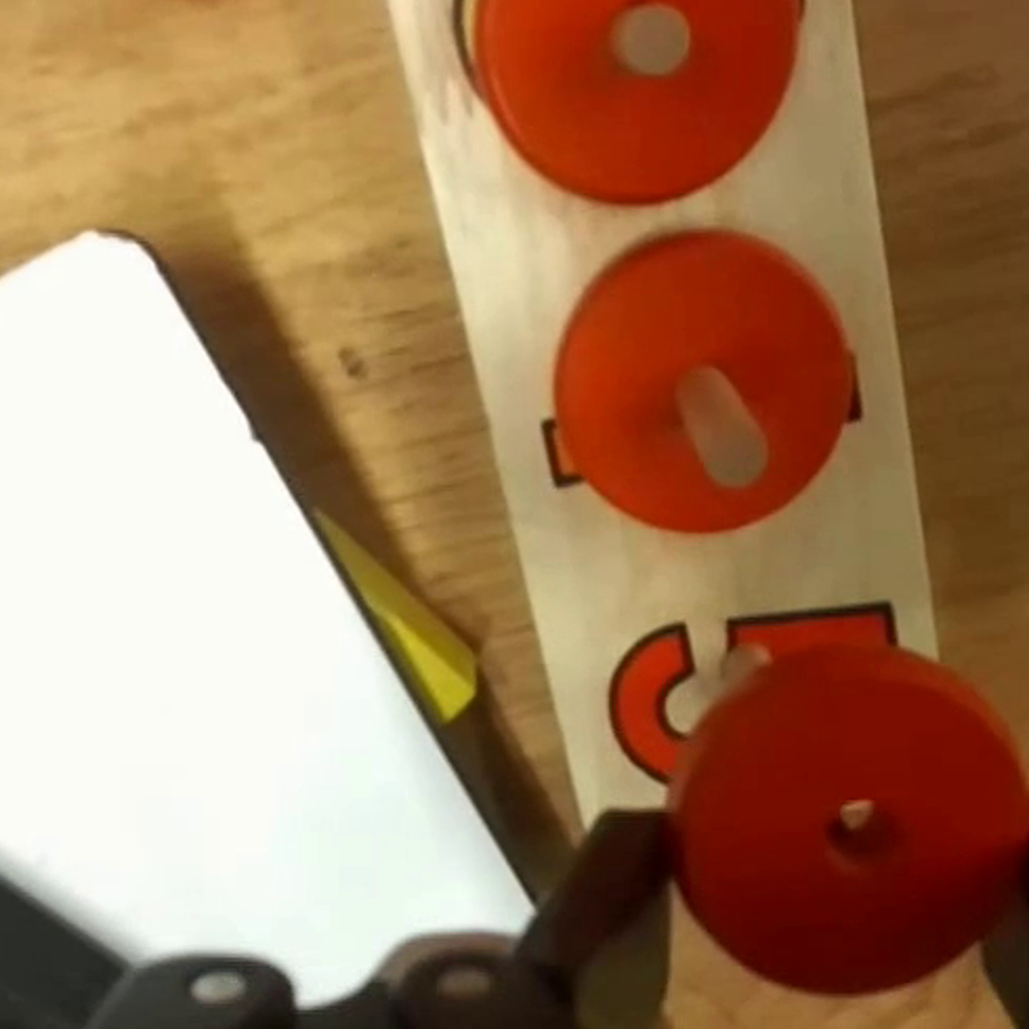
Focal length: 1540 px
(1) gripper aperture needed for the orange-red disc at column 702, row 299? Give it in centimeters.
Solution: 3.6 centimeters.
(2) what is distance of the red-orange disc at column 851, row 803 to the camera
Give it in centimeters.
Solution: 15.2 centimeters.
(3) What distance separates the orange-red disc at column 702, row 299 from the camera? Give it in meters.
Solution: 0.184 meters.
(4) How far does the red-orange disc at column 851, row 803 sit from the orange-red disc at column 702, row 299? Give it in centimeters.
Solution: 6.7 centimeters.
